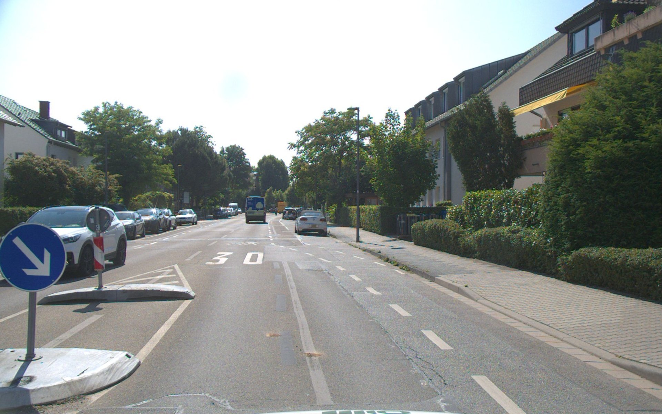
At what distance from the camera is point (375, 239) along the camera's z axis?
28.4 meters

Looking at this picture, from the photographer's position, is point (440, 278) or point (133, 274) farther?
point (133, 274)

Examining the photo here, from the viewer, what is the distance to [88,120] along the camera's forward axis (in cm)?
5062

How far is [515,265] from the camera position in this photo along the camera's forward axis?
14.0 m

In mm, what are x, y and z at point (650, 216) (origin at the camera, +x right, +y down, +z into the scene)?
(5780, 229, 10250)

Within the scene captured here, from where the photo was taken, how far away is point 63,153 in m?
48.1

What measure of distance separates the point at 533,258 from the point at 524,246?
0.33 metres

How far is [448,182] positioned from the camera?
3421 centimetres

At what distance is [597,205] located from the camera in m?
10.8

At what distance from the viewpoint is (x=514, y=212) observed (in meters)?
15.3

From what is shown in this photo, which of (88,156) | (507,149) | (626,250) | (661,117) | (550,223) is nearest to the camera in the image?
(626,250)

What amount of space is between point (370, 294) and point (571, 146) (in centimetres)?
534

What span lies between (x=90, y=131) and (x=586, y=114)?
49.7m

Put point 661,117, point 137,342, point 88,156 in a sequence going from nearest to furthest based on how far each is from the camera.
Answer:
point 137,342 → point 661,117 → point 88,156

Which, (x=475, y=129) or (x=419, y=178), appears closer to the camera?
(x=475, y=129)

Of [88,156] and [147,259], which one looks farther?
[88,156]

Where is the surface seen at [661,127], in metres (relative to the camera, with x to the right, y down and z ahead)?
(5.79, -1.29, 9.91)

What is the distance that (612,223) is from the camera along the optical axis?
1054 cm

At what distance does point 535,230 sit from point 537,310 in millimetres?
5158

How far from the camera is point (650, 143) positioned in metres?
10.2

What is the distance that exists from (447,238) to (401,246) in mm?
4541

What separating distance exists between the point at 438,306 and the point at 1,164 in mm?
37093

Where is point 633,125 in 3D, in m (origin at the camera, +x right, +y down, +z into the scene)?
(5.73, -1.44, 10.71)
